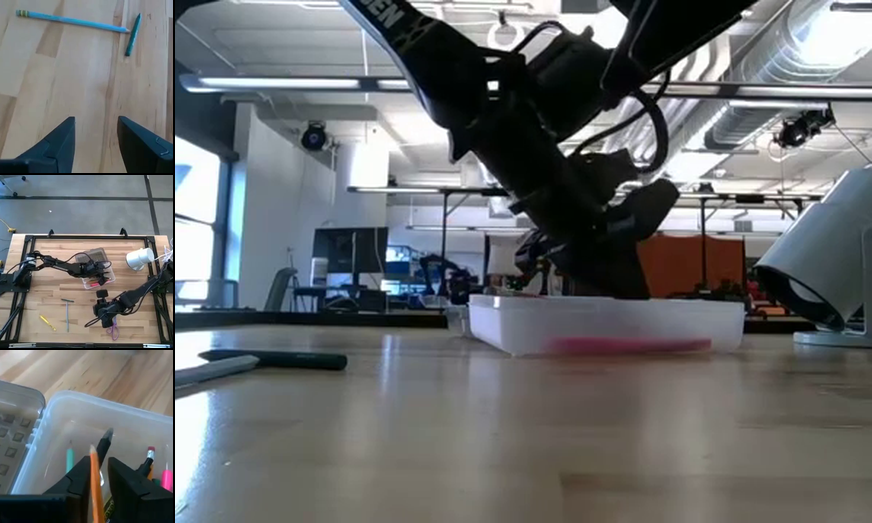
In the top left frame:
does the gripper need to shift left to line up with the blue pencil at (72, 21)
=> yes
Find the gripper-frame vertical offset from the pointing axis to the blue pencil at (72, 21).
=> 0.071 metres up
In the direction the gripper is pointing, how far off is the blue pencil at (72, 21)?
=> 0.196 metres
